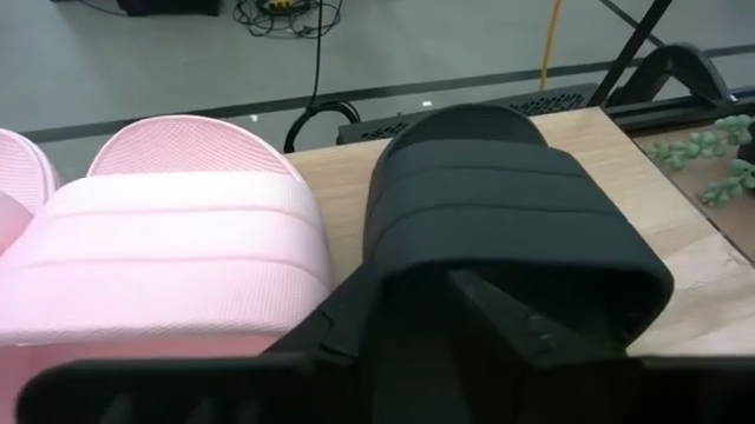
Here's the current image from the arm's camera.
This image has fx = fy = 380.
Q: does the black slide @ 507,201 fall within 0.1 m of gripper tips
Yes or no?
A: Yes.
